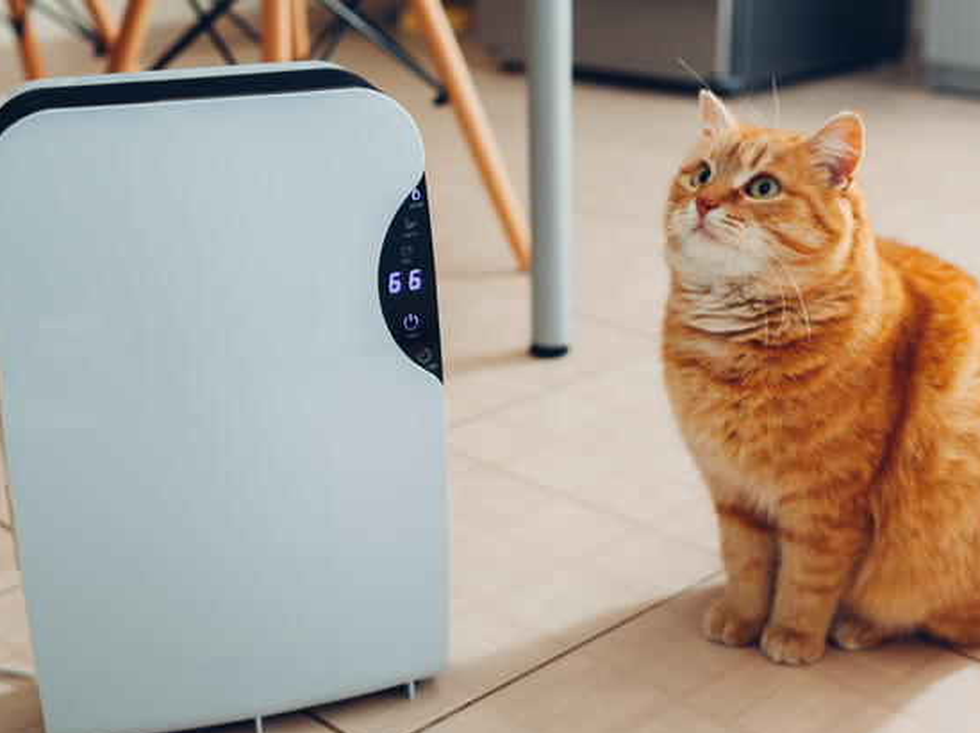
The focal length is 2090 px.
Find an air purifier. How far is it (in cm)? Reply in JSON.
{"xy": [215, 395], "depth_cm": 130.8}
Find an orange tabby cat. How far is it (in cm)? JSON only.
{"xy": [866, 420], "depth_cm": 141.4}
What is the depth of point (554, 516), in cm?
171.4
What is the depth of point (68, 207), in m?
1.247
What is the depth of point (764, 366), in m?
1.417
